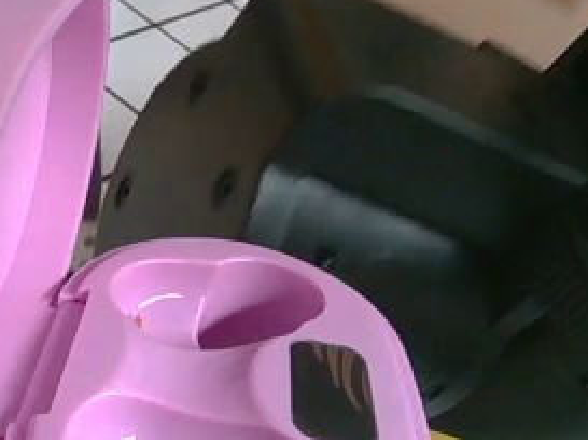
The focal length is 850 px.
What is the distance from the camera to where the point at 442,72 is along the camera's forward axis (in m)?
0.136

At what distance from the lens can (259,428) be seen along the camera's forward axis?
81mm

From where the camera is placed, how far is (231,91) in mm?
141

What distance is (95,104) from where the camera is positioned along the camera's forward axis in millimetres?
101

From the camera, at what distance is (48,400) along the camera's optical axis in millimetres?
80

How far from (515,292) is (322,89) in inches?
2.13

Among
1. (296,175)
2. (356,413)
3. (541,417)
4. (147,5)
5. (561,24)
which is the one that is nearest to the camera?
(356,413)

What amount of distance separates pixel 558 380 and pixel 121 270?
10.0 cm

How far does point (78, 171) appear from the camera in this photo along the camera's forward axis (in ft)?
0.338

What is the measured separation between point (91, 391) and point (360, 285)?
0.209 feet

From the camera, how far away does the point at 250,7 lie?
0.146m

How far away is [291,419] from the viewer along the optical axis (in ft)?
0.269

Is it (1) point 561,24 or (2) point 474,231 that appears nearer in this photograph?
(2) point 474,231

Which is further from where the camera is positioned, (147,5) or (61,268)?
(147,5)

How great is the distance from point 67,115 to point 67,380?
34 millimetres

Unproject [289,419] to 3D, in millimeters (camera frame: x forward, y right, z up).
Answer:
(82, -1, -19)

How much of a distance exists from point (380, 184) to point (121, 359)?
5.9 centimetres

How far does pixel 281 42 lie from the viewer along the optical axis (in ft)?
0.435

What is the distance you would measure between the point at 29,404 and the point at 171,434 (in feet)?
0.045

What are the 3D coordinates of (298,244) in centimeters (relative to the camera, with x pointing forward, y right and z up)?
(13.0, 0.0, -0.4)

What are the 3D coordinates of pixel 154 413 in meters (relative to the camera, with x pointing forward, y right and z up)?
(0.081, -0.013, -0.018)

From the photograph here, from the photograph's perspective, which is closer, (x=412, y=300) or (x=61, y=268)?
(x=61, y=268)

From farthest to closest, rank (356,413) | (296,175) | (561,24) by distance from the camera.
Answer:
(561,24) → (296,175) → (356,413)
